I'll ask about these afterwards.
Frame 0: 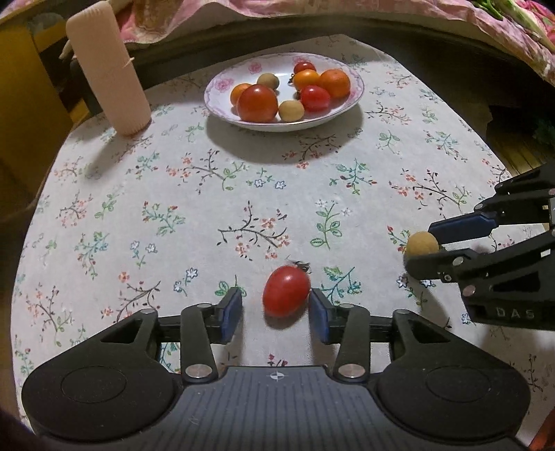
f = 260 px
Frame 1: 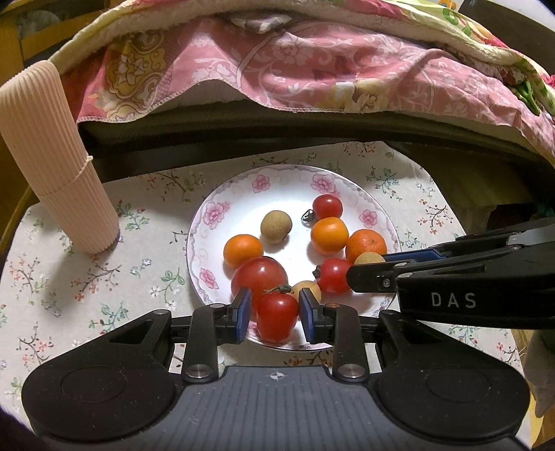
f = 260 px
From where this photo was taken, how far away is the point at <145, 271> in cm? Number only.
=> 21.6
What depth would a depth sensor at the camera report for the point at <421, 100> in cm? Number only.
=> 24.8
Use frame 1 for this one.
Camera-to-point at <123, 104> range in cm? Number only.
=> 19.3
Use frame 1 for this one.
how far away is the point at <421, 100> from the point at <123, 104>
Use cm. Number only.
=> 32.9
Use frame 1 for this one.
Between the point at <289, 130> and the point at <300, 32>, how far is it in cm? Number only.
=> 11.0
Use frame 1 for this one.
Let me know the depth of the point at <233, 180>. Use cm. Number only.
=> 24.5
